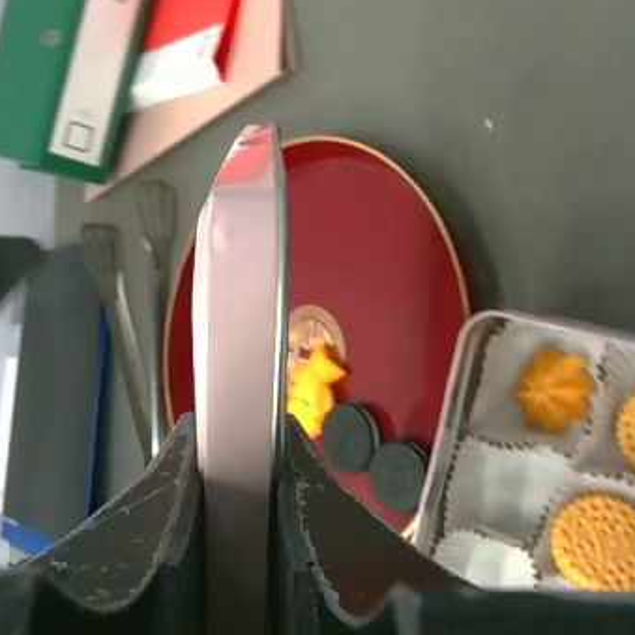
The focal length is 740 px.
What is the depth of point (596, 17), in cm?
38.1
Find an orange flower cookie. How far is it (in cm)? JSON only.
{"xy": [557, 386], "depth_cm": 37.0}
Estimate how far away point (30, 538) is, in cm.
83.9
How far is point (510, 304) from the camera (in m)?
0.41
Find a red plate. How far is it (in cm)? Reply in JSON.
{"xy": [379, 293], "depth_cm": 48.1}
